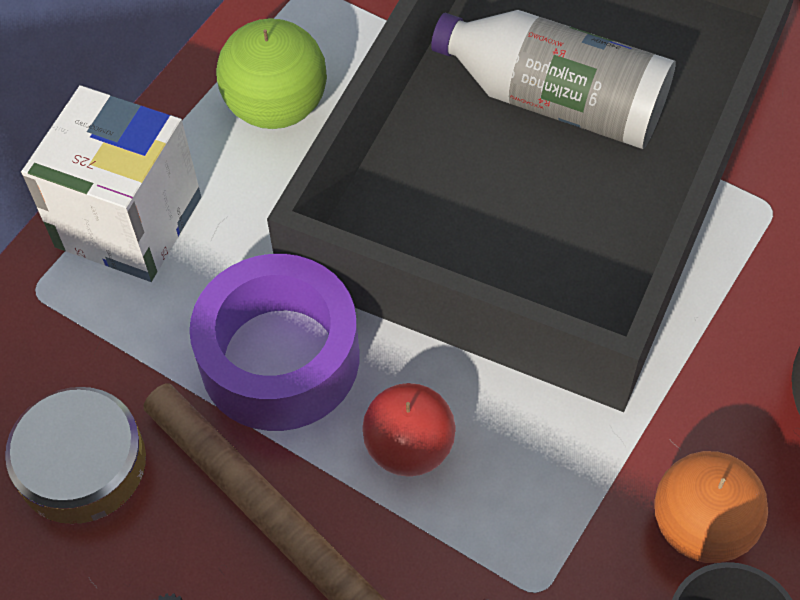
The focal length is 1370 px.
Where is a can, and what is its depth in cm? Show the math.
Position in the image: (76, 455)
Edge pixels: (20, 492), (133, 417)
Span in the image = √((133 − 20)² + (492 − 417)²) = 136 px
Actual span ≈ 8.4 cm
Distance = focal length × actual span / span in the image = 1370 × 8.4 / 136 = 84.6 cm
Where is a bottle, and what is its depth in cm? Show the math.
Position in the image: (561, 72)
Edge pixels: (434, 30), (663, 106)
Span in the image = √((663 − 434)² + (106 − 30)²) = 241 px
Actual span ≈ 17.8 cm
Distance = focal length × actual span / span in the image = 1370 × 17.8 / 241 = 101.2 cm
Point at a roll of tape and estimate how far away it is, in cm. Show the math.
Position in the image: (256, 298)
Edge pixels: (251, 258), (304, 425)
Span in the image = √((304 − 251)² + (425 − 258)²) = 175 px
Actual span ≈ 11.8 cm
Distance = focal length × actual span / span in the image = 1370 × 11.8 / 175 = 92.4 cm
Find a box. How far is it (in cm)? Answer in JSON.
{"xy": [114, 182], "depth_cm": 90.1}
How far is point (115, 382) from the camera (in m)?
0.934
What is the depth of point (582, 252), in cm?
97.5
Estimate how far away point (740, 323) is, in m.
0.947
